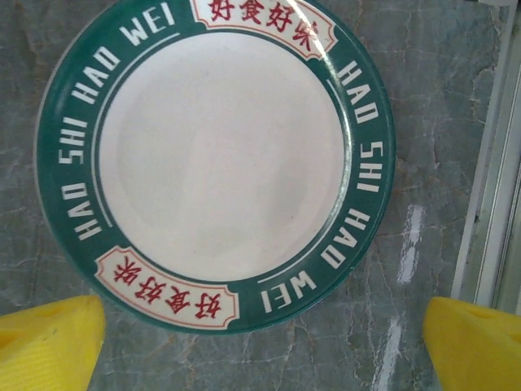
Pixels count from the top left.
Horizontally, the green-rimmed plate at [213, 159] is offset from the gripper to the left.
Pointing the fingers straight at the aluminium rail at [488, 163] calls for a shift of 11.9cm right and 1.3cm up.
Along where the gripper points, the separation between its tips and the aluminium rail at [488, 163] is 8.9cm.
